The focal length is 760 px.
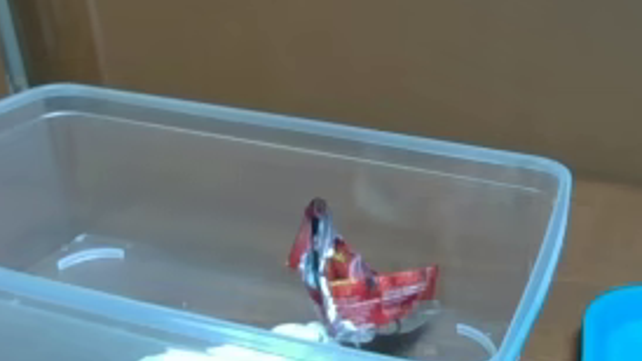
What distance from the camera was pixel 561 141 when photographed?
23.49 inches

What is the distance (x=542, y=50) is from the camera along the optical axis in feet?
1.886

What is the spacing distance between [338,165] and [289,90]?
0.274 m

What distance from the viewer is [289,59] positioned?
66.7 cm

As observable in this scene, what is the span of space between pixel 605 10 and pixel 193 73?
1.188 ft

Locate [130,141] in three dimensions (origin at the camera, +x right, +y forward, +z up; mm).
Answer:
(-109, 464, 21)

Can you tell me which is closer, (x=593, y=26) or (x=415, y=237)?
(x=415, y=237)

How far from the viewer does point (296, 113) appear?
68.7 centimetres

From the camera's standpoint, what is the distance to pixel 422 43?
612mm

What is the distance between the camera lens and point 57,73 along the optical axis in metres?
0.783

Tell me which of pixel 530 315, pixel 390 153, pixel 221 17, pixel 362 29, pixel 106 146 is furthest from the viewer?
pixel 221 17

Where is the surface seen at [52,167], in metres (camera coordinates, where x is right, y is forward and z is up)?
(-0.158, 0.478, 0.006)

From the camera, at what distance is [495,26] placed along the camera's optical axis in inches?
22.96

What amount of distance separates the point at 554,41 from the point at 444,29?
3.38 inches

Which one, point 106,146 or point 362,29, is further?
point 362,29

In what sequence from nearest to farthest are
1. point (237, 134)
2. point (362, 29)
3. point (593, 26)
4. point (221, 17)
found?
point (237, 134), point (593, 26), point (362, 29), point (221, 17)

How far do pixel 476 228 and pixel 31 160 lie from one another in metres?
0.259

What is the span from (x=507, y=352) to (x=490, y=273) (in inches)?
6.52

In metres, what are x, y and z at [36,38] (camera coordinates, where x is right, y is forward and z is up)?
(-0.268, 0.776, 0.133)

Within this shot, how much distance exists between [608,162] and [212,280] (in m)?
0.327

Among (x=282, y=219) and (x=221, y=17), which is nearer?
(x=282, y=219)

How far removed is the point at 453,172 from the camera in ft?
1.279

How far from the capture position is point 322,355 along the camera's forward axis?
24.4cm
